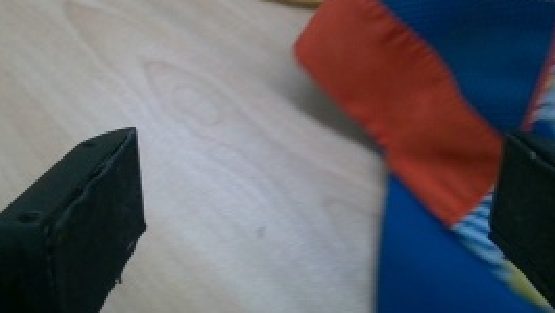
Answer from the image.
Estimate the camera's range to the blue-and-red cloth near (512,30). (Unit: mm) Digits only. 125
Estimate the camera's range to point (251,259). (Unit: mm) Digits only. 161
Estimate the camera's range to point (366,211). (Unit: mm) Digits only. 168
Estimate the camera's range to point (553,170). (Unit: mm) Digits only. 77
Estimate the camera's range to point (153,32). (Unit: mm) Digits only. 203
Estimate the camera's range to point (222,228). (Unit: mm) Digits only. 165
